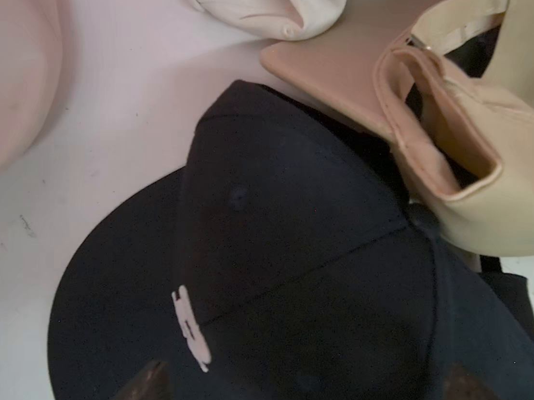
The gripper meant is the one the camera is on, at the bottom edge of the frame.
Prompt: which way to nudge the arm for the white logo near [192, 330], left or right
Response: left

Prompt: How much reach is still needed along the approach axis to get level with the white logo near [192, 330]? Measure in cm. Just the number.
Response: 2.4

